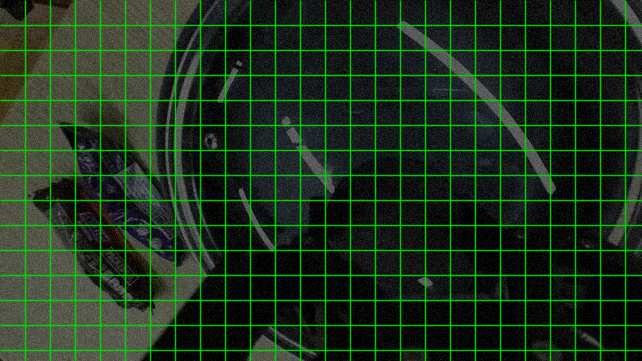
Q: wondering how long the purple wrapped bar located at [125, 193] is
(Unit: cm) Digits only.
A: 13.1
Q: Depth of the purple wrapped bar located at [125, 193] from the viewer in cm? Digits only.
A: 28.9
